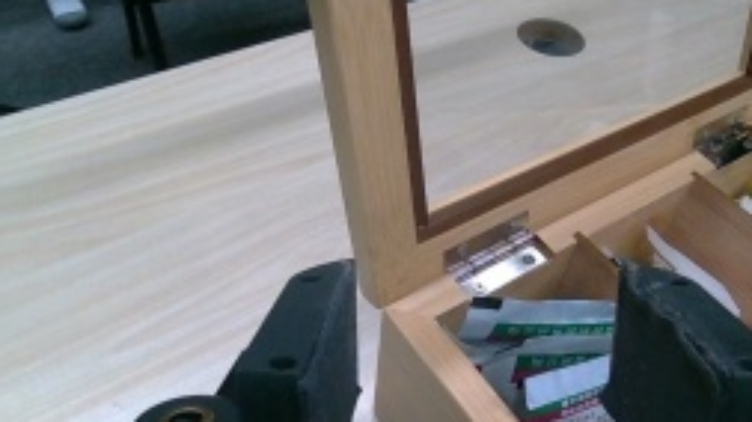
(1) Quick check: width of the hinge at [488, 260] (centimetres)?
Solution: About 2.0 cm, judging by the image.
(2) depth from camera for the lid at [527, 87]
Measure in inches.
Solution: 8.8 in or so.
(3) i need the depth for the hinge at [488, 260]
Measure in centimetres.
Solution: Roughly 22.8 cm.
